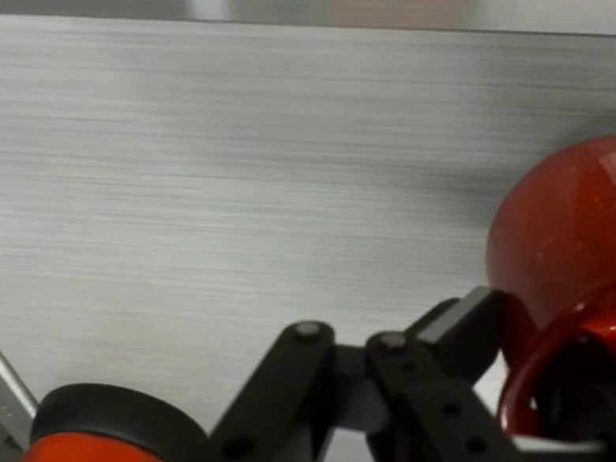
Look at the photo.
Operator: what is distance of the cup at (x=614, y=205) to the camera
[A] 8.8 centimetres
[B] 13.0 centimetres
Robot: [B]
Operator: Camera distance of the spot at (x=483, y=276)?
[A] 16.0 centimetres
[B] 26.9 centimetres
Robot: [B]
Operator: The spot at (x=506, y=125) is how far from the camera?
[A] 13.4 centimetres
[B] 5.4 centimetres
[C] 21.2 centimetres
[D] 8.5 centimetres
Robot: [C]
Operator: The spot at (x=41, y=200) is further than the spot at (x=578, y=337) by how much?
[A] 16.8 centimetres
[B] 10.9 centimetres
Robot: [A]
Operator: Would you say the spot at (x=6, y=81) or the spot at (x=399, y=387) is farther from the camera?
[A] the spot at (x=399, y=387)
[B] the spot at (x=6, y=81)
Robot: [B]
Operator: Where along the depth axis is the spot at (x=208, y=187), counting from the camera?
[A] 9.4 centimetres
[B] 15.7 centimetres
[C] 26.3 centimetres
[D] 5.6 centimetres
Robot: [C]
